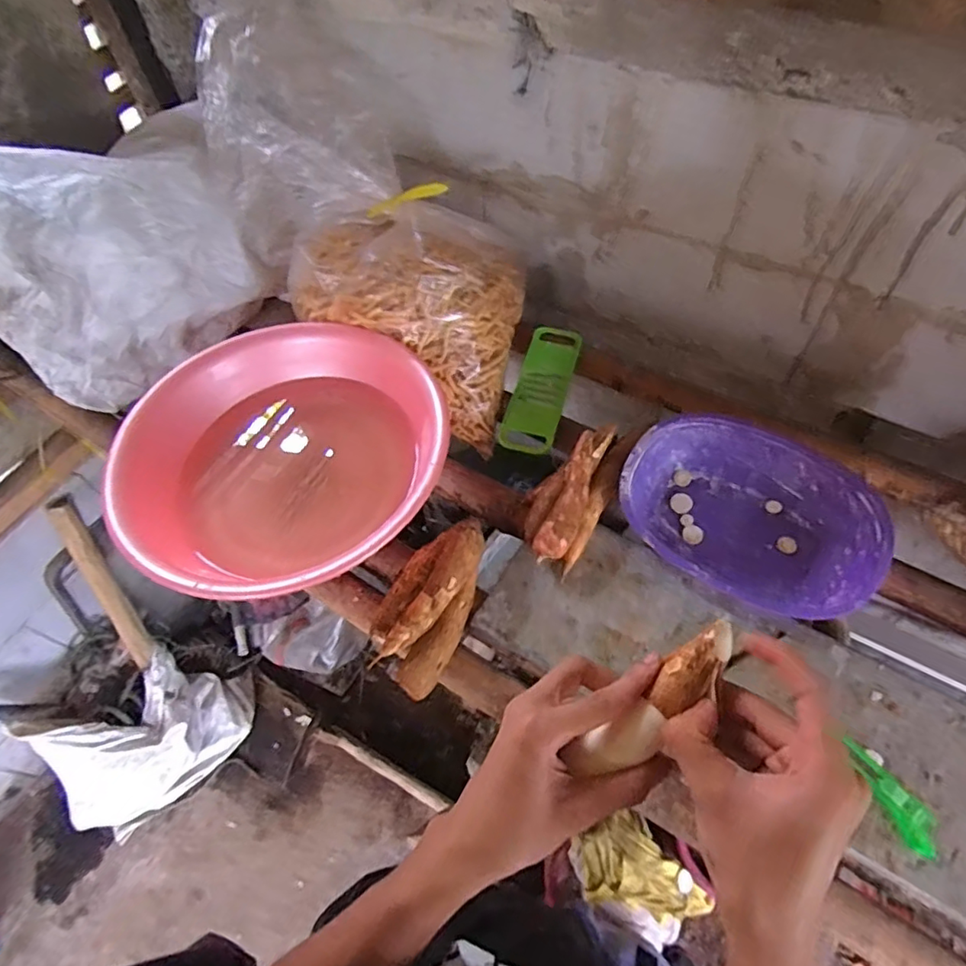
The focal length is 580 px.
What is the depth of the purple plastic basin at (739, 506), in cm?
73.0
